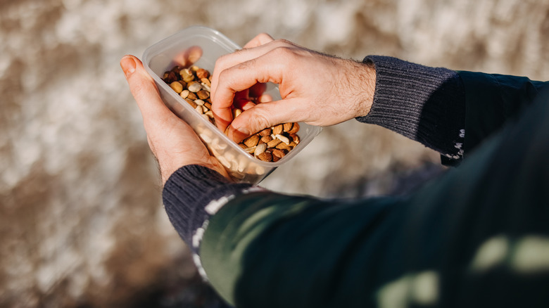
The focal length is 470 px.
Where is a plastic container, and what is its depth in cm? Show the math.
Position in the image: (200, 126)
Opposite edges: (164, 39), (268, 174)
Size in pixels = √((268 - 164)² + (174 - 39)²) = 170 px
Actual size ≈ 15.5 cm
Distance from the camera = focal length × actual size / size in pixels = 470 × 15.5 / 170 = 42.9 cm
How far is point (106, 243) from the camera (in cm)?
51.2
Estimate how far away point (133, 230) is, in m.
0.520
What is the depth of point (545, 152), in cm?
22.4
